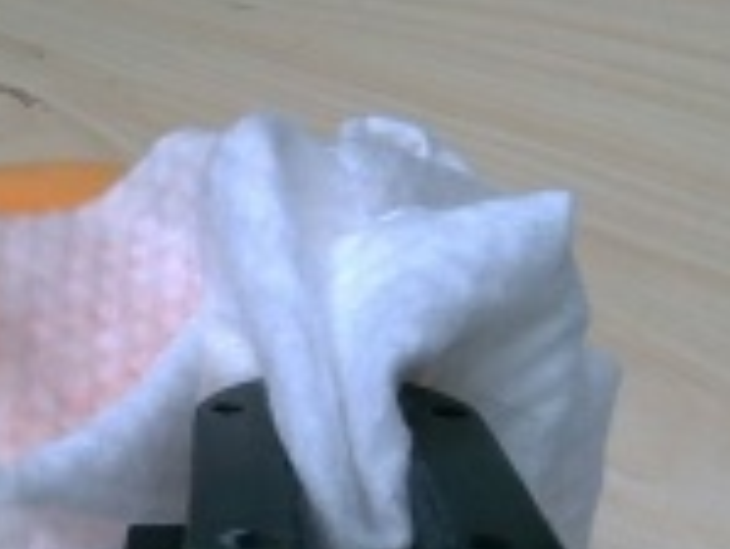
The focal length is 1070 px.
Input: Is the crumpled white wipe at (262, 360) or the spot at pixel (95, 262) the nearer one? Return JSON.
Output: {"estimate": "crumpled white wipe at (262, 360)"}
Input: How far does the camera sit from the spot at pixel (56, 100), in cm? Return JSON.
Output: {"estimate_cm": 37.0}
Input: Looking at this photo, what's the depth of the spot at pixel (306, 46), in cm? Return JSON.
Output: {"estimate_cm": 36.6}
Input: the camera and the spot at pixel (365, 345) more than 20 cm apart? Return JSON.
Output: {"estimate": false}
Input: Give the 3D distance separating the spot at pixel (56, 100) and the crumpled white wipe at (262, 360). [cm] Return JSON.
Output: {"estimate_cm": 29.9}
